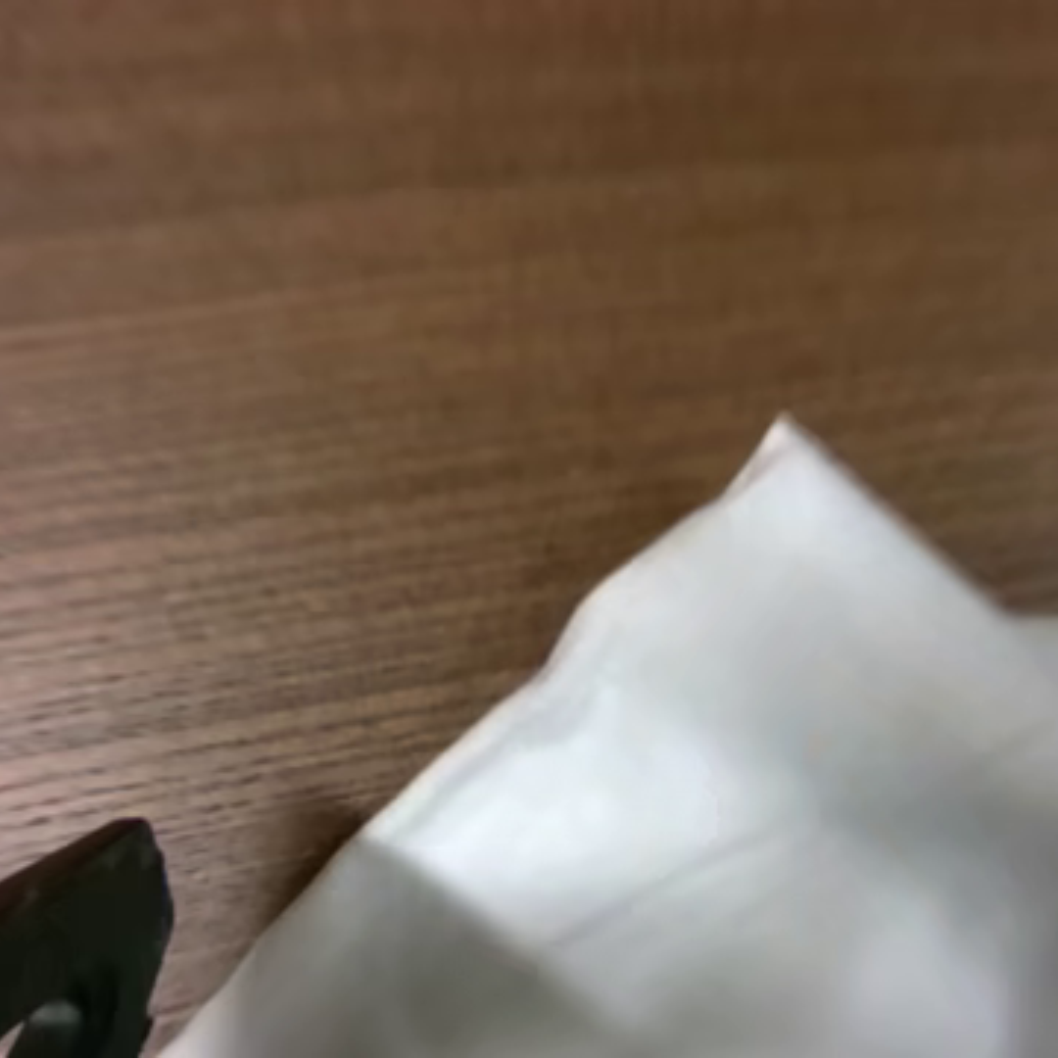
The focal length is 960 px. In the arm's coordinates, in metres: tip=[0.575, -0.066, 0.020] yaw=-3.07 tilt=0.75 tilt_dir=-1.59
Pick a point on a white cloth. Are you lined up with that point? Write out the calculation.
White cloth: pixel (733, 856)
Going straight down, the gripper lands at: (605, 856)
Error right in the picture: about 0.018 m
Error up in the picture: about 0.001 m
Picture right, in the arm's axes = (cos(yaw), sin(yaw)) = (cos(-3.07), sin(-3.07)) = (-0.997, -0.072)
Picture up, in the arm's axes = (-sin(yaw), cos(yaw)) = (0.072, -0.997)
Move = error right * picture right + error up * picture up = 0.018 * (-0.997, -0.072) + 0.001 * (0.072, -0.997) = (-0.018, -0.002) m
New position = tip + move = (0.575, -0.066) + (-0.018, -0.002) = (0.557, -0.068) m
Length of the move = sqrt((-0.018)^2 + (-0.002)^2) = 0.018 m
Lined up (within 0.02 m)? 0.018 < 0.02, so yes
